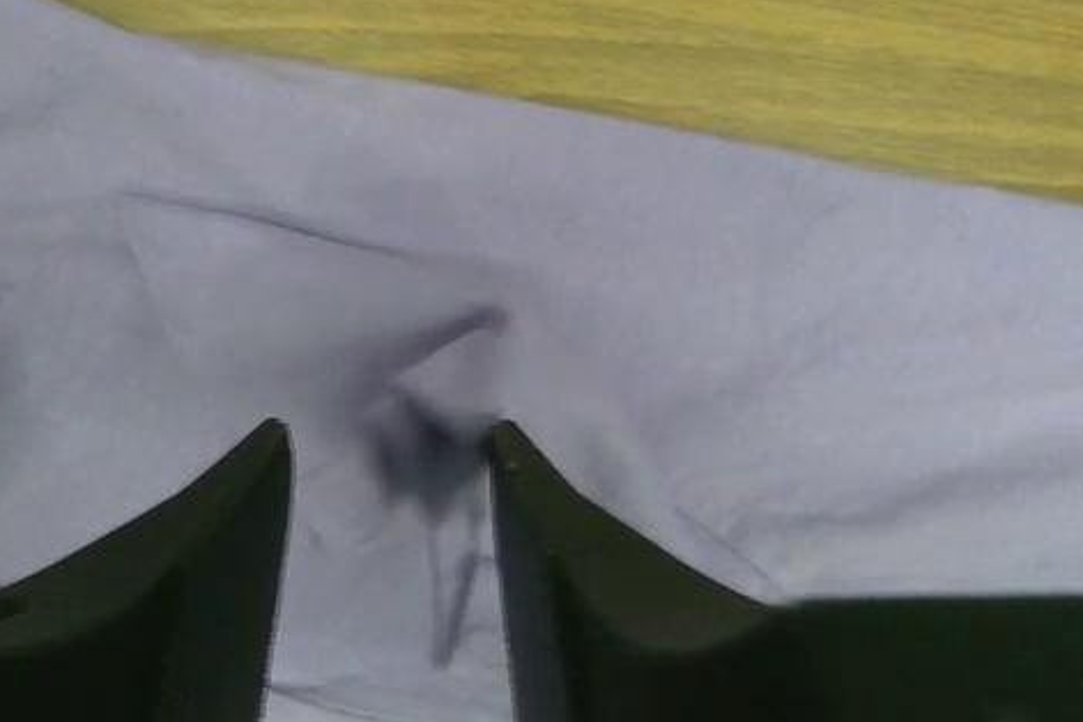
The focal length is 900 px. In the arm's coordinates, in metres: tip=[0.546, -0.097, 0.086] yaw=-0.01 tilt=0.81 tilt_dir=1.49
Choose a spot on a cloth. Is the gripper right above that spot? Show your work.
Cloth: at (42, 249)
Where the gripper would land: (381, 384)
Gap right in the image ≈ -0.075 m
Gap up in the image ≈ 0.030 m
Image right, in the arm's axes = (cos(yaw), sin(yaw)) = (cos(-0.01), sin(-0.01)) = (1.000, -0.010)
Image up, in the arm's axes = (-sin(yaw), cos(yaw)) = (0.010, 1.000)
Move = gap right * image right + gap up * image up = -0.075 * (1.000, -0.010) + 0.030 * (0.010, 1.000) = (-0.075, 0.031) m
Target = tip + move = (0.546, -0.097) + (-0.075, 0.031) = (0.471, -0.066) m
Distance to move = sqrt((-0.075)^2 + 0.031^2) = 0.081 m
Lined up (within 0.02 m)? 0.081 >= 0.02, so no
